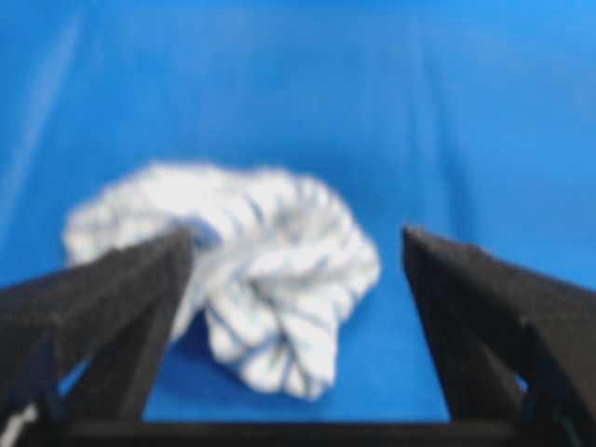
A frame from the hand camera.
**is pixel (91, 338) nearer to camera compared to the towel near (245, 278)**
yes

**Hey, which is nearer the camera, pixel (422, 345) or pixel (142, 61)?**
pixel (422, 345)

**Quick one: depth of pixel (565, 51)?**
472 mm

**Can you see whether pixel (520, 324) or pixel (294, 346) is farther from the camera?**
pixel (294, 346)

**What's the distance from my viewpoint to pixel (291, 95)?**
438 mm

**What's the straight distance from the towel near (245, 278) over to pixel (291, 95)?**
197 mm

